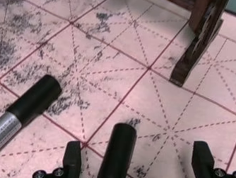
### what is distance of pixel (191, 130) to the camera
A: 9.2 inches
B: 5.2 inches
A: 9.2 inches

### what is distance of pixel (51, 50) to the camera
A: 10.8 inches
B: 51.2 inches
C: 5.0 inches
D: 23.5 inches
A: 10.8 inches

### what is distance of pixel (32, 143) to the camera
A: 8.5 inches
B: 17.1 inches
A: 8.5 inches

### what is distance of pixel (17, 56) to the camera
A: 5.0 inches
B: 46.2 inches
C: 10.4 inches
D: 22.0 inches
C: 10.4 inches

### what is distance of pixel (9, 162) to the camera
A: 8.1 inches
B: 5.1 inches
A: 8.1 inches

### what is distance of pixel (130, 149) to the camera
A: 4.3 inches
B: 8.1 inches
B: 8.1 inches

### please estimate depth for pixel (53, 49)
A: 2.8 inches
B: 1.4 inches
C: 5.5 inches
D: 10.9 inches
D: 10.9 inches

